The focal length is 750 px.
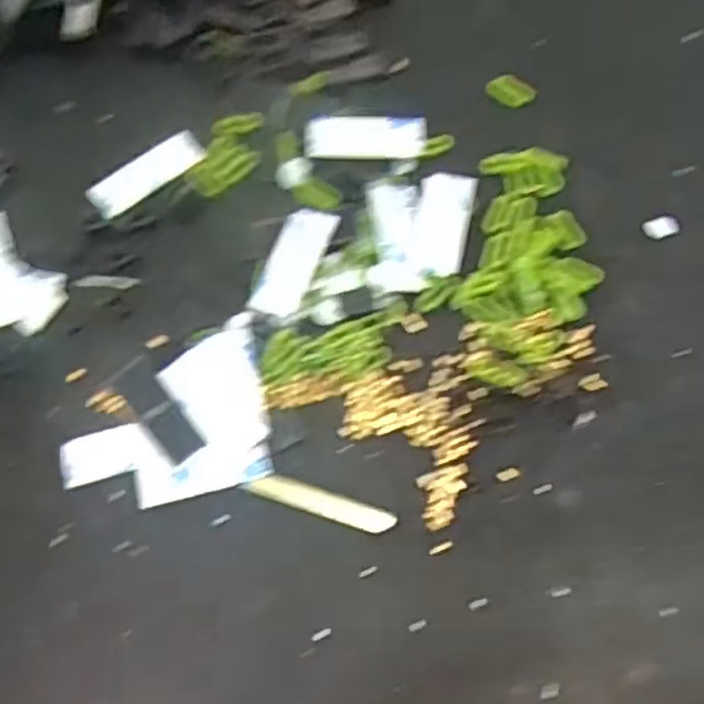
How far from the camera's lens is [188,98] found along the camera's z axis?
1.217ft

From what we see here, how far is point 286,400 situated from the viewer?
0.316 metres

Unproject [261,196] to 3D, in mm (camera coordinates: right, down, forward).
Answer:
(-42, -72, 354)

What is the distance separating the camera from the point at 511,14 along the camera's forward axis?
39.2 centimetres

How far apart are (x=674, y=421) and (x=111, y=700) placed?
25.3cm

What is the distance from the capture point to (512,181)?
354mm

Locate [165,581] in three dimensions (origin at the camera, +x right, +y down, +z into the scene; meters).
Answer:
(-0.075, 0.093, 0.296)

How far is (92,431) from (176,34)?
20.3 cm

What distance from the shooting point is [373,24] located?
0.385 metres

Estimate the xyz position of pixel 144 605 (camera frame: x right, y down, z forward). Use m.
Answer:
(-0.083, 0.101, 0.293)

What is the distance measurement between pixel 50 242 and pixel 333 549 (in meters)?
0.188

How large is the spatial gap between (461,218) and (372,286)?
0.052 m

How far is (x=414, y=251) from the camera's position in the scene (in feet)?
1.108

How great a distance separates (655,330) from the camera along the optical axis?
327mm

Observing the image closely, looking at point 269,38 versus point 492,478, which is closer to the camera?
point 492,478

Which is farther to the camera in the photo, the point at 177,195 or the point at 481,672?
the point at 177,195

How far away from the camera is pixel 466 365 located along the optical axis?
0.320 m

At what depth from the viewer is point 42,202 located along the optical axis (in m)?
0.351

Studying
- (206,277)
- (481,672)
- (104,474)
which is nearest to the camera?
(481,672)

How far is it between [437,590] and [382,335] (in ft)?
0.360

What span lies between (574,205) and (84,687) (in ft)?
0.956

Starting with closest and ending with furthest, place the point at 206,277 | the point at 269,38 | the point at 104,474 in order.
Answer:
the point at 104,474 → the point at 206,277 → the point at 269,38
